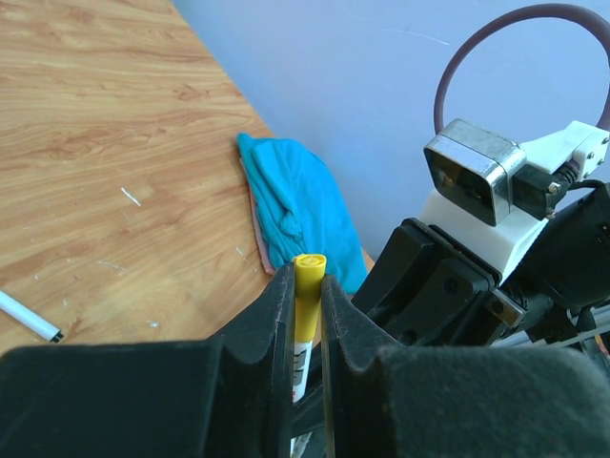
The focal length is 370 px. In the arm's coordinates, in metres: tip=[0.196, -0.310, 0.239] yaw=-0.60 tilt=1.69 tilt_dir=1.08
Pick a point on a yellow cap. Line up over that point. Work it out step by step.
Yellow cap: pixel (310, 266)
Where the gripper would land: (309, 278)
Error right in the image ~ -0.007 m
Error up in the image ~ -0.004 m
Image right, in the arm's axes = (cos(yaw), sin(yaw)) = (cos(-0.60), sin(-0.60)) = (0.825, -0.565)
Image up, in the arm's axes = (-sin(yaw), cos(yaw)) = (0.565, 0.825)
Move = error right * image right + error up * image up = -0.007 * (0.825, -0.565) + (-0.004) * (0.565, 0.825) = (-0.008, 0.001) m
Target = tip + move = (0.196, -0.310) + (-0.008, 0.001) = (0.188, -0.309) m
Length of the move = sqrt((-0.008)**2 + 0.001**2) = 0.008 m
Lined up before moving (within 0.02 m)? 0.008 < 0.02, so yes
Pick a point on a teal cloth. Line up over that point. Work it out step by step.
Teal cloth: pixel (303, 217)
Where the gripper would land: (309, 278)
Error right in the image ~ 0.155 m
Error up in the image ~ 0.351 m
Image right, in the arm's axes = (cos(yaw), sin(yaw)) = (cos(-0.60), sin(-0.60)) = (0.825, -0.565)
Image up, in the arm's axes = (-sin(yaw), cos(yaw)) = (0.565, 0.825)
Move = error right * image right + error up * image up = 0.155 * (0.825, -0.565) + 0.351 * (0.565, 0.825) = (0.326, 0.202) m
Target = tip + move = (0.196, -0.310) + (0.326, 0.202) = (0.522, -0.108) m
Length of the move = sqrt(0.326**2 + 0.202**2) = 0.384 m
Lined up before moving (within 0.02 m)? 0.384 >= 0.02, so no
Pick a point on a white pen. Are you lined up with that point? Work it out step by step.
White pen: pixel (17, 310)
Where the gripper would land: (309, 278)
Error right in the image ~ -0.083 m
Error up in the image ~ 0.058 m (as if seen from straight overhead; perspective puts the point's pixel below the landing spot)
Image right, in the arm's axes = (cos(yaw), sin(yaw)) = (cos(-0.60), sin(-0.60)) = (0.825, -0.565)
Image up, in the arm's axes = (-sin(yaw), cos(yaw)) = (0.565, 0.825)
Move = error right * image right + error up * image up = -0.083 * (0.825, -0.565) + 0.058 * (0.565, 0.825) = (-0.036, 0.095) m
Target = tip + move = (0.196, -0.310) + (-0.036, 0.095) = (0.160, -0.215) m
Length of the move = sqrt((-0.036)**2 + 0.095**2) = 0.102 m
Lined up (within 0.02 m)? 0.102 >= 0.02, so no
